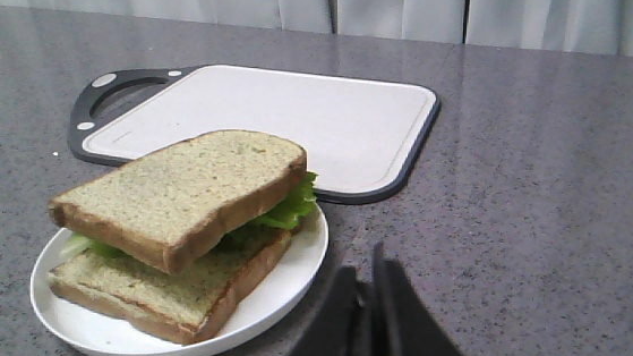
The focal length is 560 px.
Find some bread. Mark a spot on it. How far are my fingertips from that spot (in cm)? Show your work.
Where the fingertips would meet: pixel (373, 307), depth: about 11.7 cm
Bread: pixel (167, 206), depth: about 32.7 cm
Forward = object depth - fingertip depth = 32.7 - 11.7 = 21.0 cm
Right of the fingertips: about -11.5 cm
Down from the fingertips: about -0.1 cm
Straight-line distance = sqrt(forward^2 + right^2 + down^2) = sqrt(21.0^2 + (-11.5)^2 + (-0.1)^2) = 23.9 cm
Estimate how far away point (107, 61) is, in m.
0.741
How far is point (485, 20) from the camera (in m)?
0.772
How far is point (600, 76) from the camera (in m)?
0.675
